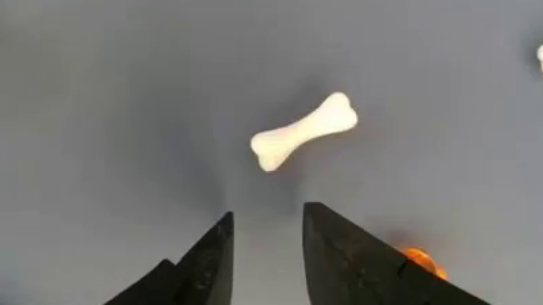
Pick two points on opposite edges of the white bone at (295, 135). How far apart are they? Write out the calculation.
Real span ≈ 2.4 cm
Endpoints: (257, 156), (351, 106)
Apparent span = √((351 − 257)² + (156 − 106)²) = 106 px
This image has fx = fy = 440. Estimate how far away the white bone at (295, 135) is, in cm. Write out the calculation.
Depth = focal length × real span ÷ apparent span = 440 × 2.4 ÷ 106 = 10.0 cm
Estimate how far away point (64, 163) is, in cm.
9.7
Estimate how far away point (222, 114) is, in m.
0.10
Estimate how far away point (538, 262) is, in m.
0.13
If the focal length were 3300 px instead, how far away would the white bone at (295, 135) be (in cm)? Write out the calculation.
Depth = focal length × real span ÷ apparent span = 3300 × 2.4 ÷ 106 = 74.7 cm
